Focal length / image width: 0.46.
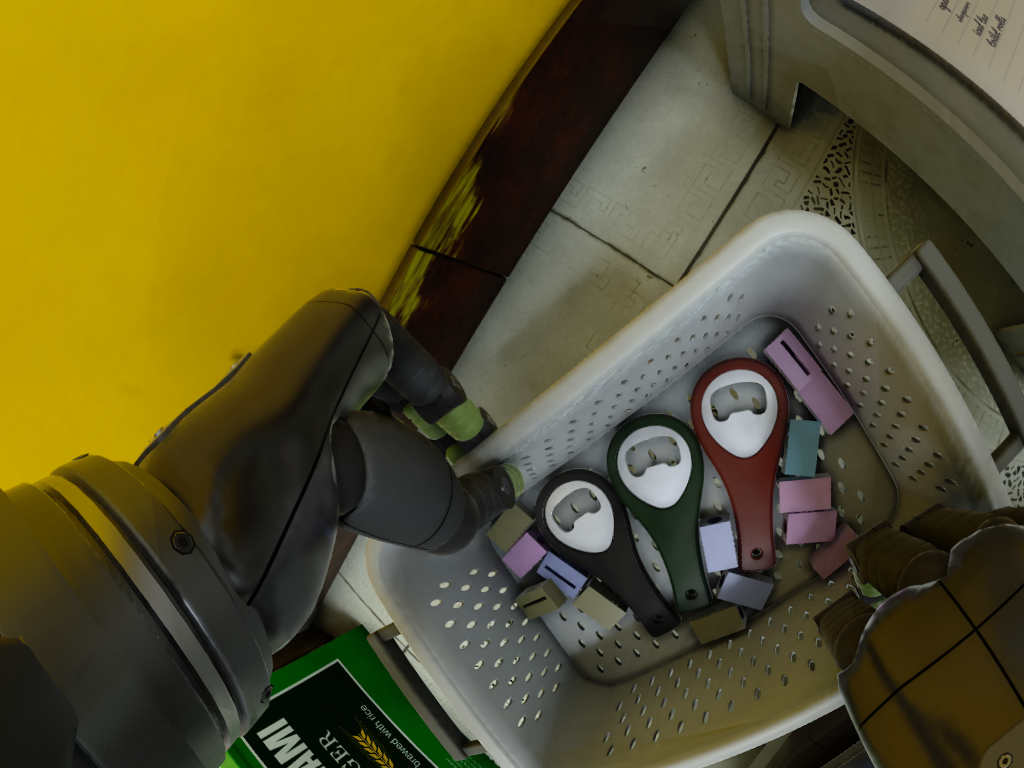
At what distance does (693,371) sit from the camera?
0.221m

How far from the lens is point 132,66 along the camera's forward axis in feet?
0.346

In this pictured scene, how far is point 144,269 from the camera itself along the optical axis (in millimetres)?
166

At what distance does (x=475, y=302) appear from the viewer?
0.403m

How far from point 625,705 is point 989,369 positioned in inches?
9.12

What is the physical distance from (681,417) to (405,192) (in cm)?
21.0

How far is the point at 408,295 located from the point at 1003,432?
0.492 meters

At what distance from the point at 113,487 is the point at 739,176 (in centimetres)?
40.9

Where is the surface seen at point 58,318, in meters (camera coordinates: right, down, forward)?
(-0.204, -0.029, 0.138)

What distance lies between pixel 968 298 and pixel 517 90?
10.89 inches

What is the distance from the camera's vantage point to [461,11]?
201mm

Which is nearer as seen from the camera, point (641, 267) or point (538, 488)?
point (538, 488)

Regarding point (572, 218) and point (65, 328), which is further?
point (572, 218)

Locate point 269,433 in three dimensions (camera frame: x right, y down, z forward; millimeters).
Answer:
(-44, 9, 76)

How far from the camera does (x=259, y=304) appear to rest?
0.237 metres

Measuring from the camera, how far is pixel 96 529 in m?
0.044

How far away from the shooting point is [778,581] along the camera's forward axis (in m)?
0.199

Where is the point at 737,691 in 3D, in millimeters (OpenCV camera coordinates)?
(101, 137, 160)

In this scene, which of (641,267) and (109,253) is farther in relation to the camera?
(641,267)

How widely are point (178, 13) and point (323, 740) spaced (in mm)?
585

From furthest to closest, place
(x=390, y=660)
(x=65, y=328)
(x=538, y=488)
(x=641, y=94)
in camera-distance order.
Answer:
(x=641, y=94) > (x=538, y=488) > (x=390, y=660) > (x=65, y=328)

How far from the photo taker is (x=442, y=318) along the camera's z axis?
37.9cm

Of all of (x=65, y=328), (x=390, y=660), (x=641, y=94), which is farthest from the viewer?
(x=641, y=94)
